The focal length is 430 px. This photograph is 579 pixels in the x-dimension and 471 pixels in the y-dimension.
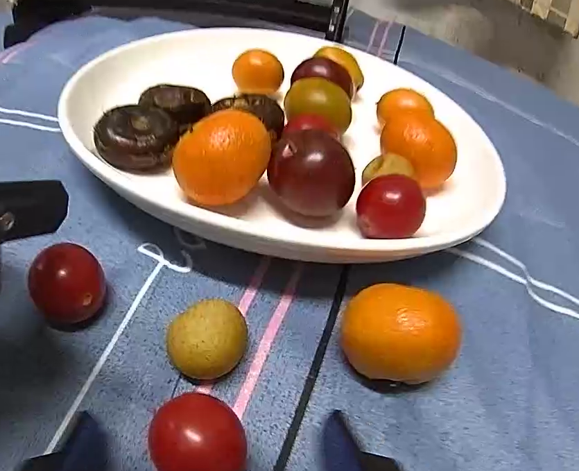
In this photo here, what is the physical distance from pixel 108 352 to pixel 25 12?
1.463 ft

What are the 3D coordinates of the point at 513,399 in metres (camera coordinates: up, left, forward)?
(-0.062, -0.097, 0.152)

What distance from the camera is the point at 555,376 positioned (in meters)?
0.164

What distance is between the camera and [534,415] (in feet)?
0.482

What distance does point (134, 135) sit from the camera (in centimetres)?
18.9

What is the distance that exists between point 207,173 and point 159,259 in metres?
0.041

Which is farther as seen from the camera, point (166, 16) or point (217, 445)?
point (166, 16)

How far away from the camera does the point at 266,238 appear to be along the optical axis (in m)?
0.143

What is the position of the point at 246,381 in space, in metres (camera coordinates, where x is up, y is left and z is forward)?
(-0.050, 0.014, 0.140)

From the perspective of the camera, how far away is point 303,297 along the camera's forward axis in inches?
6.80

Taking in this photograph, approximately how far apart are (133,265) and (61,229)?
0.042 meters

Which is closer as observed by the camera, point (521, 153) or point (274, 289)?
point (274, 289)

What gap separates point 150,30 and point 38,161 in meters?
0.243

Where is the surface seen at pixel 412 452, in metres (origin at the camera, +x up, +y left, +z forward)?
(-0.072, -0.046, 0.130)

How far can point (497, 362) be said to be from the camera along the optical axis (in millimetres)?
164

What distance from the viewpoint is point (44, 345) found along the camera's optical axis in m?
0.132

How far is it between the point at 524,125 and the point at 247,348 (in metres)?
0.395

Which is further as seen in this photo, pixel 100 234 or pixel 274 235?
pixel 100 234

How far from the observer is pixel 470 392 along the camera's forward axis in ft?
0.496

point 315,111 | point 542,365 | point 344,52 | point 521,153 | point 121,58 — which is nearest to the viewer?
point 542,365

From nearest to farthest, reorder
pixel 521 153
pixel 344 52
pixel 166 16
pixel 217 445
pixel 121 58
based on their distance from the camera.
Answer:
pixel 217 445 < pixel 121 58 < pixel 344 52 < pixel 521 153 < pixel 166 16

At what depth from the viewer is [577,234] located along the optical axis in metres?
0.259
